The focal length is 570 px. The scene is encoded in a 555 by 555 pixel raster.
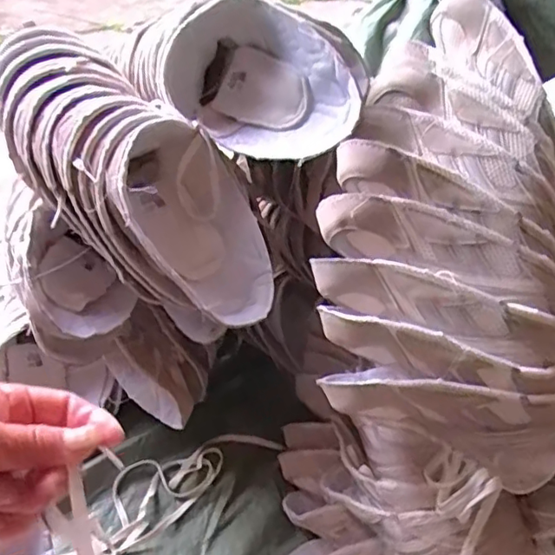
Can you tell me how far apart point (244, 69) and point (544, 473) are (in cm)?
51.5

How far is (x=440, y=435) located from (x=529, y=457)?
0.240ft

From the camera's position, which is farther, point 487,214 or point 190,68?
point 190,68

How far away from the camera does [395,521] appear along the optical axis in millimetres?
573

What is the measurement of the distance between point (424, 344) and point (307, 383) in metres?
0.399

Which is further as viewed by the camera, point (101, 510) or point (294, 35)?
point (101, 510)

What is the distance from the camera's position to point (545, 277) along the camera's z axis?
0.493 m

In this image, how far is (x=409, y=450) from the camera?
0.596m

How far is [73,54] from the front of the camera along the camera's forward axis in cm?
65.1

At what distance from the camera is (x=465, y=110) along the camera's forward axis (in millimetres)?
552

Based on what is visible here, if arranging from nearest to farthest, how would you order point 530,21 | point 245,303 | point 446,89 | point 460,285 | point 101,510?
1. point 460,285
2. point 446,89
3. point 245,303
4. point 101,510
5. point 530,21

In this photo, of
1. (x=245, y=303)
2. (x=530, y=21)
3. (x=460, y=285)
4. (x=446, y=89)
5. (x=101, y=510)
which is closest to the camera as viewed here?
(x=460, y=285)

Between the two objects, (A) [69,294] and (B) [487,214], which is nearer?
(B) [487,214]

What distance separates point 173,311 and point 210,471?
0.924 feet

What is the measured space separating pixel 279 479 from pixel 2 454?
2.024 ft

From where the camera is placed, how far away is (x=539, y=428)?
1.558ft

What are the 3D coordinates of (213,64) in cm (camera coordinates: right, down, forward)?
(-7.5, -25.0, 67.3)

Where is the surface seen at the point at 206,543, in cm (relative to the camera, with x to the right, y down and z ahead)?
(-9.2, 34.7, 75.3)

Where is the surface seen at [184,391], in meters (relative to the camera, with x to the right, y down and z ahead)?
(-0.135, 0.164, 0.829)

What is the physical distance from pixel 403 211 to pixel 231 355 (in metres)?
0.582

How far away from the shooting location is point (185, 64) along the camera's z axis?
2.127 feet

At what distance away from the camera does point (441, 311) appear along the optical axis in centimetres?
48.7

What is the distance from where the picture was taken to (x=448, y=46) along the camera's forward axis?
605 mm
